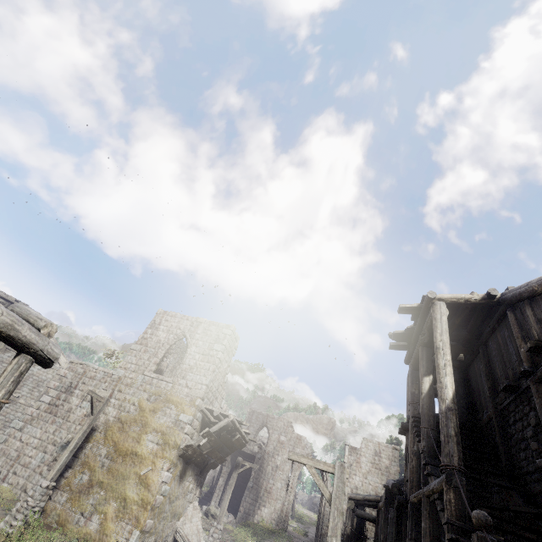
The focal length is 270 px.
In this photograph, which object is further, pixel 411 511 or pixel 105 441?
pixel 105 441

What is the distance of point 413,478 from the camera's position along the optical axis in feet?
31.8

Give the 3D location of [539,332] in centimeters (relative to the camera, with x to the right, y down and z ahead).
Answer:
(712, 163, 720)

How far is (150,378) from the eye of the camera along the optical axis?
16.1m

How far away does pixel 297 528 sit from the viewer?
30.2 m

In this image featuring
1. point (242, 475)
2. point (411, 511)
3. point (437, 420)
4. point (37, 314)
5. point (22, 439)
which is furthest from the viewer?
point (242, 475)

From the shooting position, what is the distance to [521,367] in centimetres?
710

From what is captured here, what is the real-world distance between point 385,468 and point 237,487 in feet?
56.2

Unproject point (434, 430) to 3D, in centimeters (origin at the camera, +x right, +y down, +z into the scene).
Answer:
(527, 514, 872)

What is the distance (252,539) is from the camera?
2139cm

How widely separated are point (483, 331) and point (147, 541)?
55.7ft

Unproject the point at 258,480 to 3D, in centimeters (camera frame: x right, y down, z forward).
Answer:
(-134, 2286, 2956)

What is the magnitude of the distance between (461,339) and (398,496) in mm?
6604

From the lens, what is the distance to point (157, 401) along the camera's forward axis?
1506 cm

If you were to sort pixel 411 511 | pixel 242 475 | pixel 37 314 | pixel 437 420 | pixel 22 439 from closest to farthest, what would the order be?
pixel 37 314, pixel 411 511, pixel 437 420, pixel 22 439, pixel 242 475

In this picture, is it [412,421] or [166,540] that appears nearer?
[412,421]

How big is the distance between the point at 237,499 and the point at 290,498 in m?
6.05

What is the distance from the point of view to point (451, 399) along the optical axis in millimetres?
7203

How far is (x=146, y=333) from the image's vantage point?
18406 mm

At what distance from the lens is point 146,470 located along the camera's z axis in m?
12.8

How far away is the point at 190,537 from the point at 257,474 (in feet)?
53.4

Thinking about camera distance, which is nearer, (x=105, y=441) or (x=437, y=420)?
(x=437, y=420)

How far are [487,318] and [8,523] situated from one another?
788 inches
